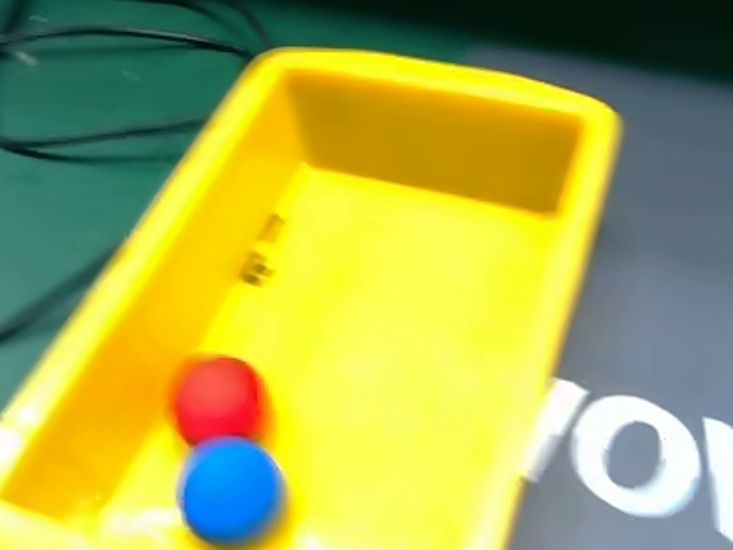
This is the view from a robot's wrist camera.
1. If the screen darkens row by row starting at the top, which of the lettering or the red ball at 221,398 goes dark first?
The red ball
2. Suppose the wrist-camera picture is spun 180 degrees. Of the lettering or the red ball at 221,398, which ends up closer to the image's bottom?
The red ball
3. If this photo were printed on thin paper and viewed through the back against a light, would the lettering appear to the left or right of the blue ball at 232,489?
Left
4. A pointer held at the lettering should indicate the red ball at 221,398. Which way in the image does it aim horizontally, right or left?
Left
